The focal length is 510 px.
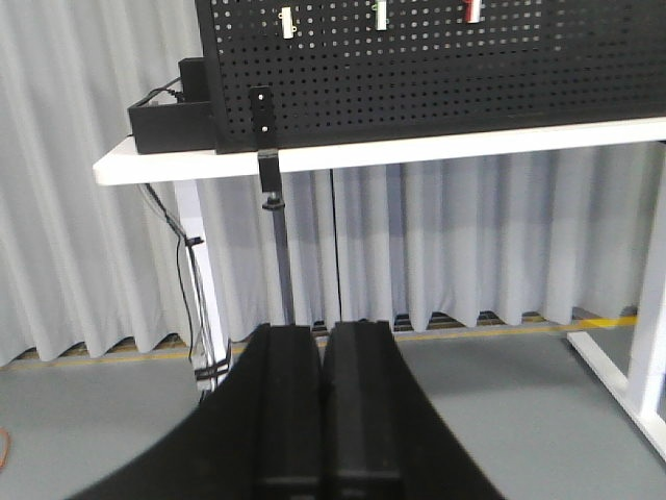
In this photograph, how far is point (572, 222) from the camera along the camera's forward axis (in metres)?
1.582

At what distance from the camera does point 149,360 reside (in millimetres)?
1719

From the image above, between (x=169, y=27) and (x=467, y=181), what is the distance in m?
0.951

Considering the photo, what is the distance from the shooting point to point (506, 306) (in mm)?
1707

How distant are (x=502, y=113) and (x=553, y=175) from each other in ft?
2.938

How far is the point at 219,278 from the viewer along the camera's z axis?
163.9 centimetres

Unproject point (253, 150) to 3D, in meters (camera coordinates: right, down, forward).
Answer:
(-0.103, -0.118, 0.780)

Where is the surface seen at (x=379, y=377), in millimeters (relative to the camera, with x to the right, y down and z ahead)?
(11, 28, 97)

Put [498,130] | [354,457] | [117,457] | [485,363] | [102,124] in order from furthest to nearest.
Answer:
[485,363] > [102,124] > [117,457] > [498,130] > [354,457]

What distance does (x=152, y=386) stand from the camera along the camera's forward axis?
159.3 centimetres

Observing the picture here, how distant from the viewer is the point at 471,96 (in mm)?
764

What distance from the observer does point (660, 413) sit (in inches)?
53.57

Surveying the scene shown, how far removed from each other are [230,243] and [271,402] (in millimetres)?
1545

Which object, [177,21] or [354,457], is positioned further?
[177,21]

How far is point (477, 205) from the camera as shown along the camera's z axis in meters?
1.561

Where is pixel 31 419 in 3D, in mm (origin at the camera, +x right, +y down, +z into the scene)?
(-836, 554, 1495)

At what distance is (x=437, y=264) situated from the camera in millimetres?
1680

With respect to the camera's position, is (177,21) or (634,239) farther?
(634,239)

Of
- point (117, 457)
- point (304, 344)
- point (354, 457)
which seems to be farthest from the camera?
point (117, 457)

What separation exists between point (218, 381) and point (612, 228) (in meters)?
1.278

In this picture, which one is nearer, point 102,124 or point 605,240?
point 102,124

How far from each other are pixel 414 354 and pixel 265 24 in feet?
4.035

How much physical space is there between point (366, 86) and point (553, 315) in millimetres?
1299
